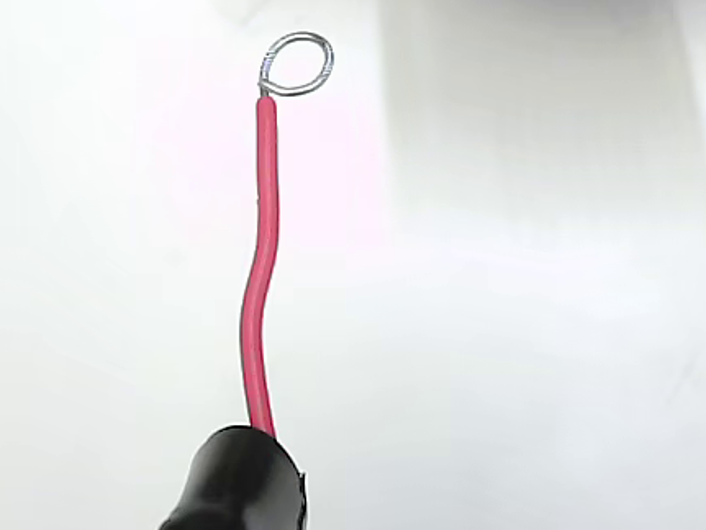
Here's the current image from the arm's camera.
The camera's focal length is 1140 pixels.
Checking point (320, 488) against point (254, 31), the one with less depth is point (320, 488).
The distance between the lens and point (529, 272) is 28.8 cm.
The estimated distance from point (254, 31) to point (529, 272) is 10.9 cm.
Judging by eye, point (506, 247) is 29.1 cm from the camera.
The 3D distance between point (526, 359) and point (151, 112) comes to 12.7 cm.
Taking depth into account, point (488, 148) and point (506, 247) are 3.0 cm apart.
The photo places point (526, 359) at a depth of 27.8 cm.
